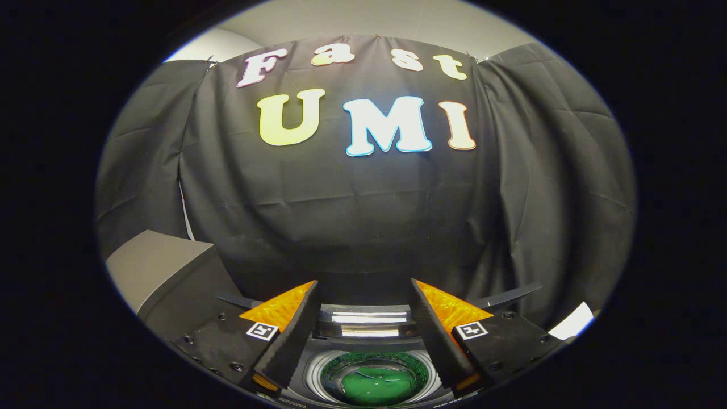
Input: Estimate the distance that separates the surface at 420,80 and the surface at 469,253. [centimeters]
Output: Estimated: 106.8 centimeters.
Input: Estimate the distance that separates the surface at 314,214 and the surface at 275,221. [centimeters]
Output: Estimated: 20.0 centimeters.
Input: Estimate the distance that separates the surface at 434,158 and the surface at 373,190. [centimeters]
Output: Estimated: 31.9 centimeters.
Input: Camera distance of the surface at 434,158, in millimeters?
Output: Approximately 751 millimeters.
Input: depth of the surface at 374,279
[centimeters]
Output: About 85.5 centimeters from the camera.
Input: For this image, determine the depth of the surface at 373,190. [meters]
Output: I'd estimate 0.771 meters.
